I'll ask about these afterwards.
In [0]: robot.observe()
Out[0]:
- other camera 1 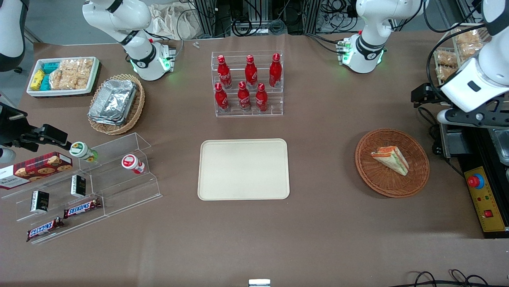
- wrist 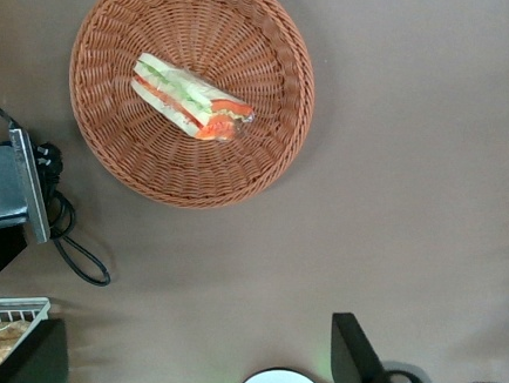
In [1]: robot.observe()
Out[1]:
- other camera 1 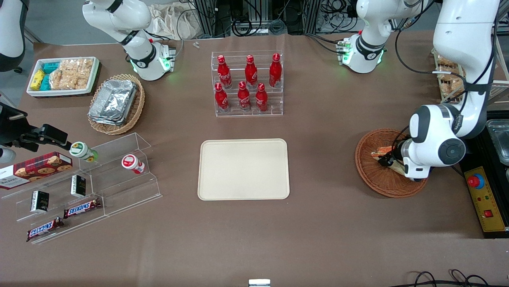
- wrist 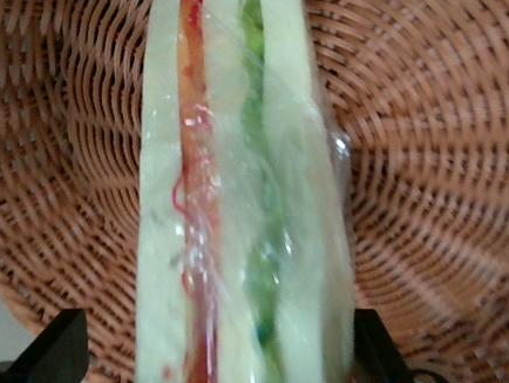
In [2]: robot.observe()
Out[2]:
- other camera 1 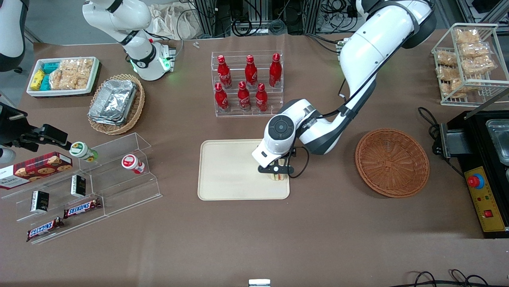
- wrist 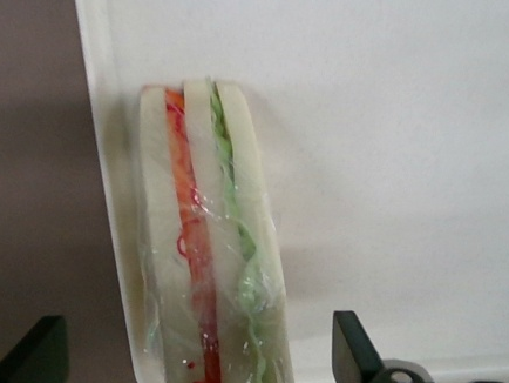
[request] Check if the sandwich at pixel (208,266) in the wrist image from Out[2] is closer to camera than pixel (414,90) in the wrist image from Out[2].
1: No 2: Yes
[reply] 2
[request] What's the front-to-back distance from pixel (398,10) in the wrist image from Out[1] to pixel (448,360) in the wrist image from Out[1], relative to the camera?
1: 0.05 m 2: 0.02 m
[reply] 1
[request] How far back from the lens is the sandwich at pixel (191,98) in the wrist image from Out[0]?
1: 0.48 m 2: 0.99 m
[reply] 1
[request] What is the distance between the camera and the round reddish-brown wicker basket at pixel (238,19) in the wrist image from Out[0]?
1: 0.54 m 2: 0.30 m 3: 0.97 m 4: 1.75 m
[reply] 1
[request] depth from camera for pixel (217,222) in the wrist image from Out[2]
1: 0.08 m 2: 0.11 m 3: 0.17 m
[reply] 3
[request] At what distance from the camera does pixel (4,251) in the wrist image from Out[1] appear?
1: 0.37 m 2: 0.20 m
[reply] 2
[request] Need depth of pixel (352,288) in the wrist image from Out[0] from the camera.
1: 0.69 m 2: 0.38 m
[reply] 1
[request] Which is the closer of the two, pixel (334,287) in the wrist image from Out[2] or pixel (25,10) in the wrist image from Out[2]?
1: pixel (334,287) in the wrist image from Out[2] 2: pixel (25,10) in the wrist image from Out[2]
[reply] 2
